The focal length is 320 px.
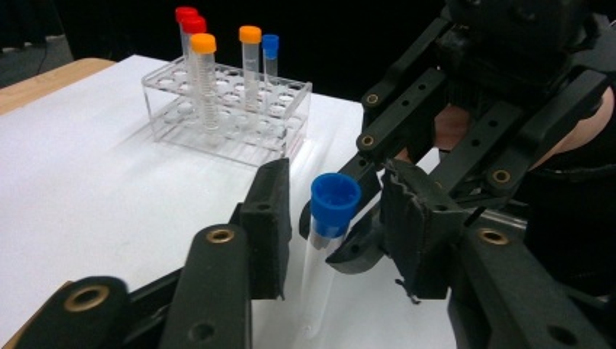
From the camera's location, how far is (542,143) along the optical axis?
0.109 m

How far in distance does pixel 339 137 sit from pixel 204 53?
18.7 cm

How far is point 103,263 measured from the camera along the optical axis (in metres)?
0.231

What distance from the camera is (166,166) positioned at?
0.320m

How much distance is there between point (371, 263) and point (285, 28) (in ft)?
3.144

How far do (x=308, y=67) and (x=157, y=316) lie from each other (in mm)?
992

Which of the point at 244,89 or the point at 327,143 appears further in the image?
the point at 327,143

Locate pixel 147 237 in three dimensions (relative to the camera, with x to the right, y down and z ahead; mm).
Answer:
(-129, 50, 253)

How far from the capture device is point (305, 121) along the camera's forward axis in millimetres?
359

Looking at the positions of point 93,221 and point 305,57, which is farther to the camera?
point 305,57

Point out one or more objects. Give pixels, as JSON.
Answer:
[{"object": "clear rack", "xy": [225, 109]}]

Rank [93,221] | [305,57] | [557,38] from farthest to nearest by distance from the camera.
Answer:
[305,57] → [93,221] → [557,38]

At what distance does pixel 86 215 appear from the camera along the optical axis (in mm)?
262

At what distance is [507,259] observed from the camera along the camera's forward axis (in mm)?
62

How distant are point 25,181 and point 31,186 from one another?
1.1 centimetres

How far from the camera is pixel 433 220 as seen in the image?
0.232 ft

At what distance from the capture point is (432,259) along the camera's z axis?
0.245 ft

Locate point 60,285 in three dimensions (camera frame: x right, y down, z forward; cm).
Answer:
(-17.0, 7.6, 21.5)
